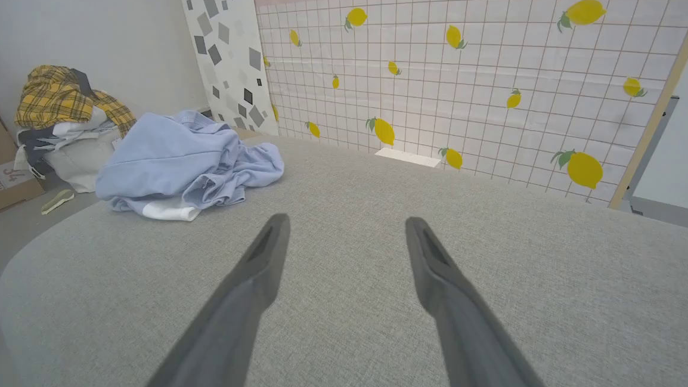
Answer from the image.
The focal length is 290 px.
With point (137, 146) set to zero depth, point (39, 210) sits at 82.1 cm.
From the lens, point (232, 77) is about 139.6 cm away.
Point (354, 172) appears at a camera distance of 45.1 cm.
A straight line from point (39, 210) to point (40, 228) would be 19.0 cm long.
